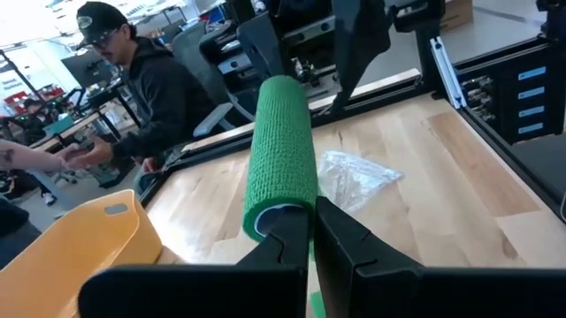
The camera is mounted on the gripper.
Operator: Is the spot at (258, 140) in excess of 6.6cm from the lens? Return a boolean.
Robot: true
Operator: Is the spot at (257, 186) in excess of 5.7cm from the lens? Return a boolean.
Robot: true
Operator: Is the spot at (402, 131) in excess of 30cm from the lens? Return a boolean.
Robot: true
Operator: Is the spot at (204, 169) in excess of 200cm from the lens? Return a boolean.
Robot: false
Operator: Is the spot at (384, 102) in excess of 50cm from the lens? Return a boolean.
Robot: true
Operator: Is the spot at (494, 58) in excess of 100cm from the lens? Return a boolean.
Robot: false
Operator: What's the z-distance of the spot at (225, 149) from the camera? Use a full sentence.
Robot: The depth of the spot at (225, 149) is 78.8cm.
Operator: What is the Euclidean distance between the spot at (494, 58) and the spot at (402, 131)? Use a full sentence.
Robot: The distance separating the spot at (494, 58) and the spot at (402, 131) is roughly 27.1cm.
